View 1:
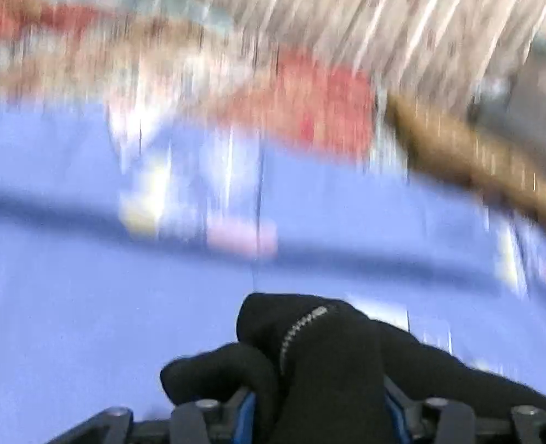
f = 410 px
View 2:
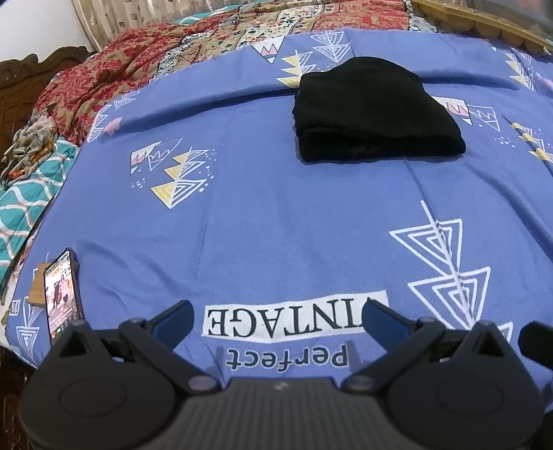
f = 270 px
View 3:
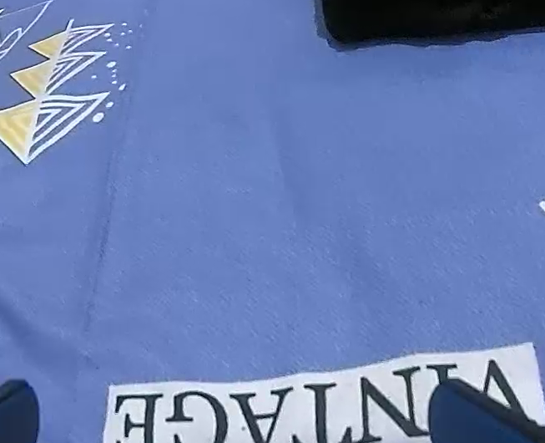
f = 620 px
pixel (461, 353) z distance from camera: 8.1 inches
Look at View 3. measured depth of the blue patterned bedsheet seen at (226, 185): 11.1 inches
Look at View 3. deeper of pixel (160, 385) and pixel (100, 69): Pixel (100, 69)
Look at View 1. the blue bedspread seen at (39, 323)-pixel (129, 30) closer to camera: The blue bedspread seen at (39, 323)
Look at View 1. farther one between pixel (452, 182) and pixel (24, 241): Pixel (452, 182)
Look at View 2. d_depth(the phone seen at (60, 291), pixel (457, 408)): 9.2 inches
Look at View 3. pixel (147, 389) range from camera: 9.1 inches
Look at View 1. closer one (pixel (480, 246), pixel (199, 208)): Pixel (199, 208)
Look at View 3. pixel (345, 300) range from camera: 9.2 inches
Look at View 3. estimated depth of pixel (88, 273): 10.7 inches
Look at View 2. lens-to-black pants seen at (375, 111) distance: 11.9 inches
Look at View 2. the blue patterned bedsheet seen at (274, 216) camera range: 11.2 inches
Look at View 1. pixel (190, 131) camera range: 20.6 inches
